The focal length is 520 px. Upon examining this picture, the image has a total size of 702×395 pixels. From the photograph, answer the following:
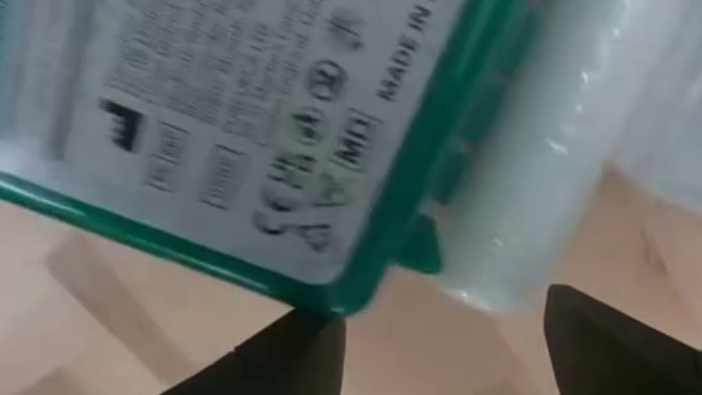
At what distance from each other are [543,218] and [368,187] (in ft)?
0.121

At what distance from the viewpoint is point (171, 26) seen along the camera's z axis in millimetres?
75

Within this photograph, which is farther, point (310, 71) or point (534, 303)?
point (534, 303)

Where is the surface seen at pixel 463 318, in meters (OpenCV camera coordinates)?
(0.032, 0.034, 0.144)

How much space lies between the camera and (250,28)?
0.075m

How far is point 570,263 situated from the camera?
136mm

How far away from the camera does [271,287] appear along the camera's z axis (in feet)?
0.290

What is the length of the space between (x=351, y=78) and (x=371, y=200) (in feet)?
0.062

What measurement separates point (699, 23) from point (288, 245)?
83mm

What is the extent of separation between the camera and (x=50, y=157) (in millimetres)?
83

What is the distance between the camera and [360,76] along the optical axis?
76 mm

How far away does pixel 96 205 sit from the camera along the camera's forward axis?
0.086m

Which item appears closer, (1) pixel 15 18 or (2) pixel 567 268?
(1) pixel 15 18

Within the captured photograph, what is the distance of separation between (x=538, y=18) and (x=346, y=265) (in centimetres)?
5.4

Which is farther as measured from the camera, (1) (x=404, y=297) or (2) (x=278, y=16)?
(1) (x=404, y=297)

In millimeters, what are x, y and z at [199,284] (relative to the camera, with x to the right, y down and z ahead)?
(-41, 24, 146)

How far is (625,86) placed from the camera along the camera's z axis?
8.9 cm

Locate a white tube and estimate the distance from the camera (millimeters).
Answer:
[565,133], 91 millimeters
